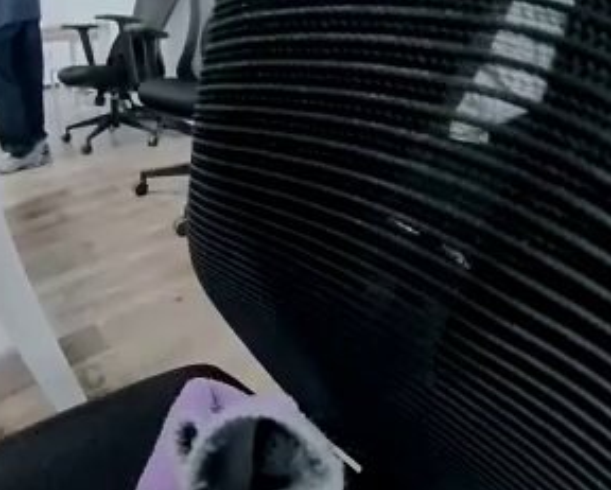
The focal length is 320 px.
### Do you think pixel (191, 340) or pixel (47, 206) is closer to the camera?
Pixel (191, 340)

### Between pixel (236, 353) and pixel (155, 134), what's closest to the camera?
Pixel (236, 353)

### Where along the depth axis is pixel (181, 128), counting from the camera?
212 cm

